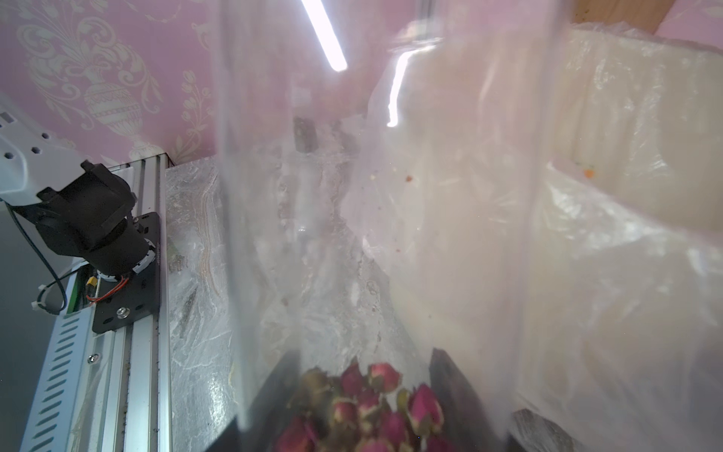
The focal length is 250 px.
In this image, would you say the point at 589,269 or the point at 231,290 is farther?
the point at 231,290

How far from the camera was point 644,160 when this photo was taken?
0.203m

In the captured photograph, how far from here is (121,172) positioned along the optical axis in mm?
554

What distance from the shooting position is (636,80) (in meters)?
0.196

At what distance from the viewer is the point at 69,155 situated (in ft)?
0.944

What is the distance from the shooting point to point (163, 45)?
19.37 inches

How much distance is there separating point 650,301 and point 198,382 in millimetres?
372

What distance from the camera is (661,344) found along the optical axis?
0.226 ft

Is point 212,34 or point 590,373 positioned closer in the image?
point 590,373

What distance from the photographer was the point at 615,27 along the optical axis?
0.203 m

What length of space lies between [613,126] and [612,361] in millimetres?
225

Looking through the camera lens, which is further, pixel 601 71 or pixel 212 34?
pixel 212 34

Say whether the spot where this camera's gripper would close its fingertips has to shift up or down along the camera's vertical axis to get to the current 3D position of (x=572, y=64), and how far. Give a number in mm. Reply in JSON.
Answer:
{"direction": "up", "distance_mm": 175}

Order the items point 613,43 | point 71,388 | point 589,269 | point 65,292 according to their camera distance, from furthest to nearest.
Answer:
point 65,292, point 71,388, point 613,43, point 589,269

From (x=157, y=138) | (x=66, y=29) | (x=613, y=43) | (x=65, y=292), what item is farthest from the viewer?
(x=157, y=138)

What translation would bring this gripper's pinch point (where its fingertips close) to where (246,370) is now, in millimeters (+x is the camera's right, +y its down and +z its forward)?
(-135, 110, 198)

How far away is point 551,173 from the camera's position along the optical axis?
0.279 feet

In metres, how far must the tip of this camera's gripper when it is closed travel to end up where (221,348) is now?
0.288

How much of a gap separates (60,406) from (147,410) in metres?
0.094

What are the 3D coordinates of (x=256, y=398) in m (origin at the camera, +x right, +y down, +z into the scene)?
(-0.031, 0.048, 0.074)

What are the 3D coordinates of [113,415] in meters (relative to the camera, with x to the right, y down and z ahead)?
(-0.263, 0.192, 0.268)

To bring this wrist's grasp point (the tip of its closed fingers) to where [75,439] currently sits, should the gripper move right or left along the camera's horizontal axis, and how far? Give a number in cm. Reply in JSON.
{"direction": "left", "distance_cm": 28.9}

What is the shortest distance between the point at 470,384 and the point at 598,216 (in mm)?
265

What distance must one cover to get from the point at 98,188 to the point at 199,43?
36.7 centimetres

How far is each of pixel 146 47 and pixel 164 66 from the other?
36 mm

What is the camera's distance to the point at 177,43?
1.639 feet

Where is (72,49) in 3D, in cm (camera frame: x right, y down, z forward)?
(-50.6, -27.9, 44.1)
